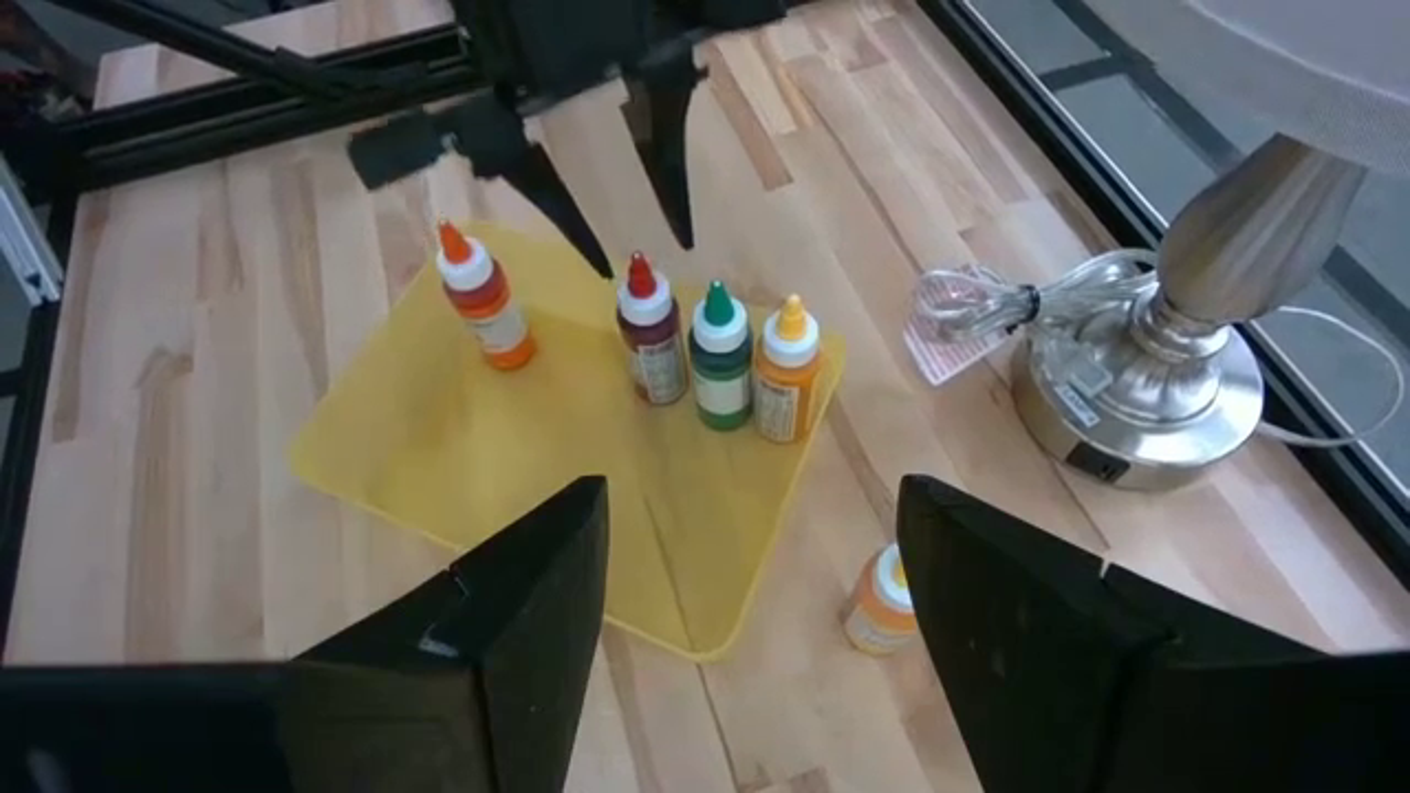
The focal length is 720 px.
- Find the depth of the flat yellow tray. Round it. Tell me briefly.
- About 0.44m from the camera.
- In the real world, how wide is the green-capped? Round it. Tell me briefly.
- Roughly 0.03m.
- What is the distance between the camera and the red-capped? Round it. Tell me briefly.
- Looks like 0.38m.
